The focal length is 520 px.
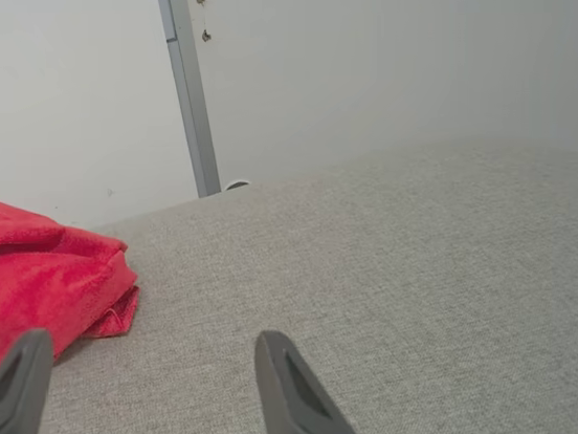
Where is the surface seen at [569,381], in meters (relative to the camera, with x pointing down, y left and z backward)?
(0.061, -0.101, -0.219)

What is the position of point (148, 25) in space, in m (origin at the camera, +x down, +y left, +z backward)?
(-0.196, 0.142, -0.526)

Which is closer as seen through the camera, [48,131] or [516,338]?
[516,338]

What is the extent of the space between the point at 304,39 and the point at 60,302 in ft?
1.610

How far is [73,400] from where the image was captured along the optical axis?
212mm

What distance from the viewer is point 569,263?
286mm

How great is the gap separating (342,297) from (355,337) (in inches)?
1.17

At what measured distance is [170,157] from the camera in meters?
0.587

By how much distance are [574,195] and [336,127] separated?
376 mm

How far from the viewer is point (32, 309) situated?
0.724ft

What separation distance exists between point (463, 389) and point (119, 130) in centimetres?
44.6

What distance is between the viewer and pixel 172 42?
55.4 centimetres

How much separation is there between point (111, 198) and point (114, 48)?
163mm

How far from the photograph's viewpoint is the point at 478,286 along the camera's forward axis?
0.893ft

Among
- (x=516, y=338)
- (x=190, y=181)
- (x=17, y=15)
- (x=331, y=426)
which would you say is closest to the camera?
(x=331, y=426)

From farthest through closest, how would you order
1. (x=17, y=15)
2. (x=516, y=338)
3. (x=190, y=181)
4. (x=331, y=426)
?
(x=190, y=181) → (x=17, y=15) → (x=516, y=338) → (x=331, y=426)

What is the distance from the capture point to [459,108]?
75.2 cm

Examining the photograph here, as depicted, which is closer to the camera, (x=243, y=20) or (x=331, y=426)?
(x=331, y=426)

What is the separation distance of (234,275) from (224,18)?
0.391 meters

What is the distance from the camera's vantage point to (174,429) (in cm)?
20.0

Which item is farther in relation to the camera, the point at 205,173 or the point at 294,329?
the point at 205,173

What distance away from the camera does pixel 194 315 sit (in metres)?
0.262

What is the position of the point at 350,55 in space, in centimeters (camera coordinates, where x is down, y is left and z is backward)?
(-18.9, -6.7, -66.6)
